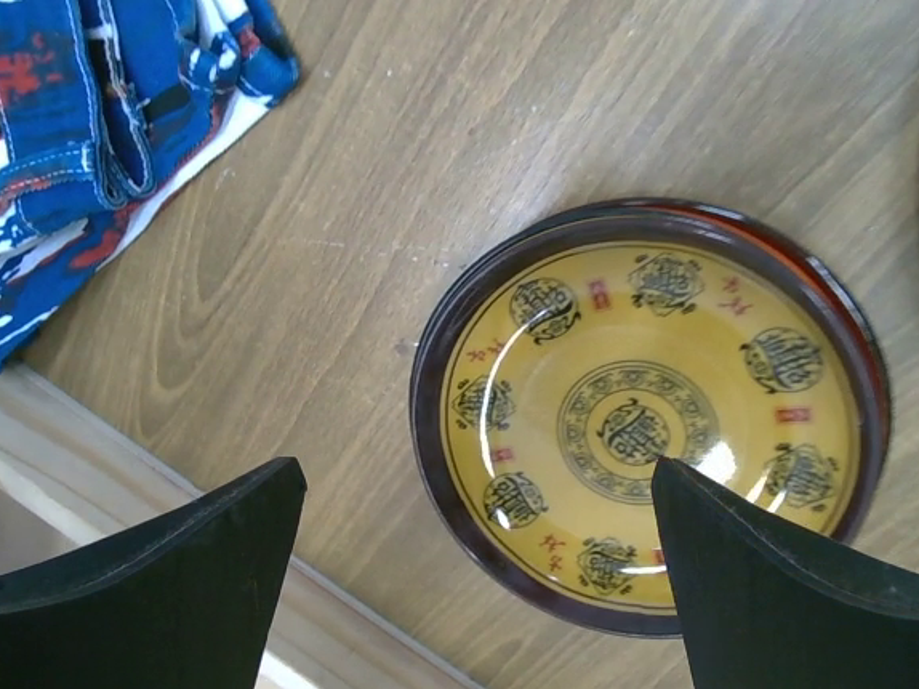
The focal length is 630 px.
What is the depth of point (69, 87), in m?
0.22
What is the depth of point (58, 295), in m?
0.28
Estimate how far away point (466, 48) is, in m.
0.21
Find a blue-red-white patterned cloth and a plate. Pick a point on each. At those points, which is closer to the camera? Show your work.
Blue-red-white patterned cloth: pixel (116, 96), depth ≈ 23.6 cm
Plate: pixel (631, 332), depth ≈ 20.6 cm
Compare the depths: 20.6 < 23.6
Closer: plate
